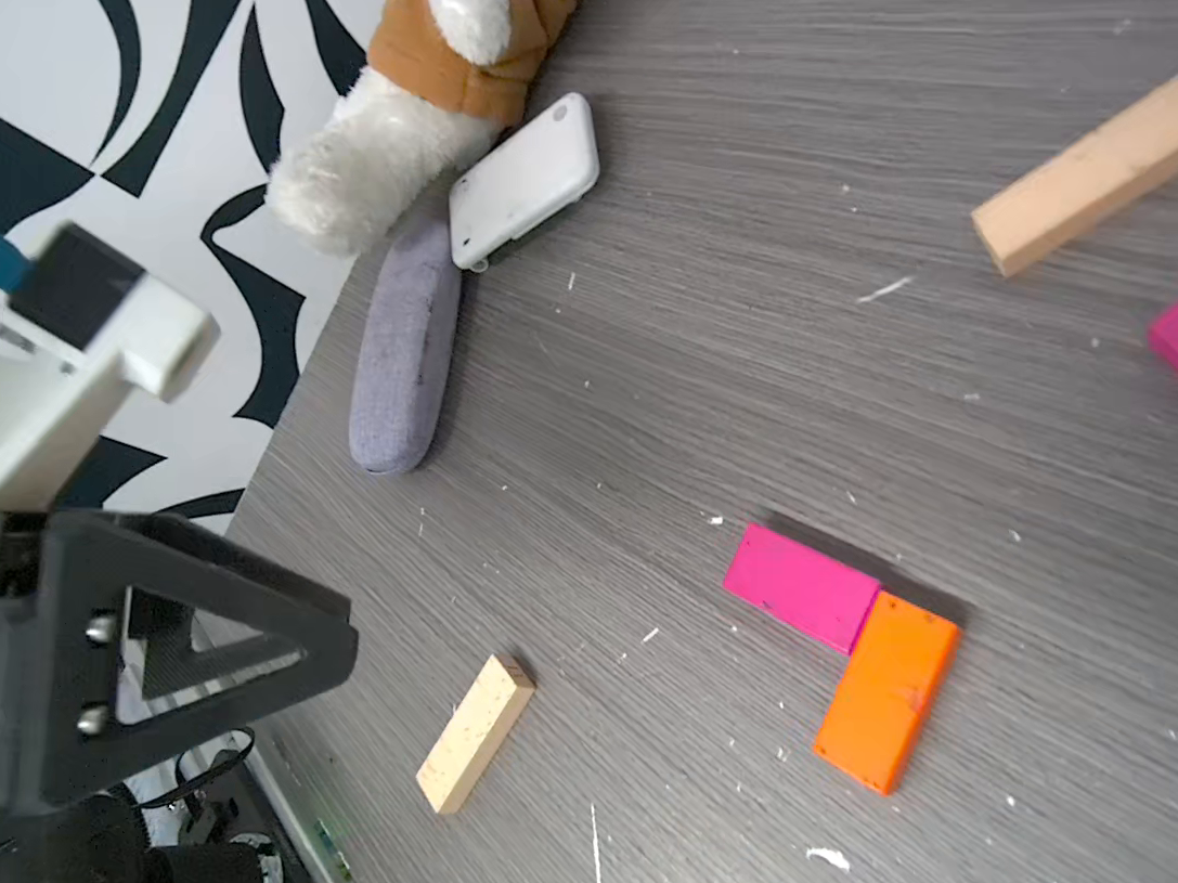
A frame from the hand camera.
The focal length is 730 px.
The real-world length of the orange block at (x=907, y=640) comes to approximately 5.9 cm.
